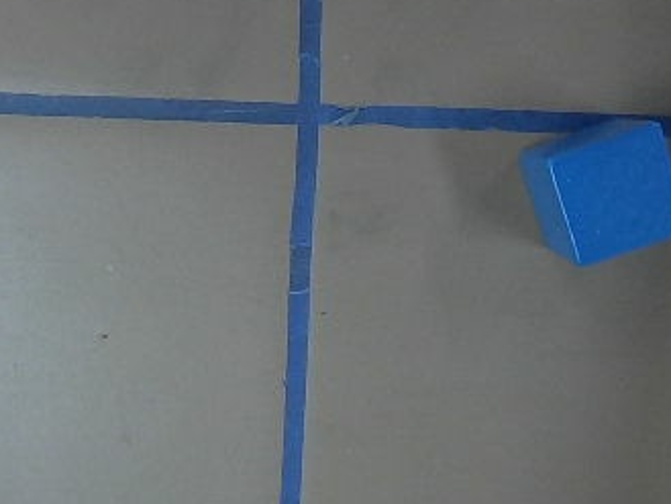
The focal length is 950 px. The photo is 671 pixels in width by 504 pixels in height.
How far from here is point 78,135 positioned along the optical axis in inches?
17.12

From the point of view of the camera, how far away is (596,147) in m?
0.40

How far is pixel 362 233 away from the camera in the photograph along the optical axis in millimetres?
449

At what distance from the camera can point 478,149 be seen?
0.45 metres

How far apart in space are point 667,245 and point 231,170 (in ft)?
0.69

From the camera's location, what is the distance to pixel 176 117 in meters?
0.44

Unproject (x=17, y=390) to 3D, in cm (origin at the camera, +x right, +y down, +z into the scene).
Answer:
(-15.5, 6.7, 45.1)

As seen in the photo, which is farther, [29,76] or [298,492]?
[298,492]

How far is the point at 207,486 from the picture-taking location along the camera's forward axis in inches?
18.27

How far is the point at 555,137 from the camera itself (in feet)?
1.47

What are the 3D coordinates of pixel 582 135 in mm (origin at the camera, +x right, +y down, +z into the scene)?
(109, -52, 432)

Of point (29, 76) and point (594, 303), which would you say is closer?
point (29, 76)

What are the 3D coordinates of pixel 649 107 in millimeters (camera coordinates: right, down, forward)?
(144, -66, 448)

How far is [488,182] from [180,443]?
194mm

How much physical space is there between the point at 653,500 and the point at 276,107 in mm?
269

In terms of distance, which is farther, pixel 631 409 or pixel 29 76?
pixel 631 409

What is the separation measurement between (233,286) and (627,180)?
181mm

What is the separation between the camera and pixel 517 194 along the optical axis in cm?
45.1

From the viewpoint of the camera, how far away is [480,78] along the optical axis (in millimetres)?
442

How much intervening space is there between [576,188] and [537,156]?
0.087 feet

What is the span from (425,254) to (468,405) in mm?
78
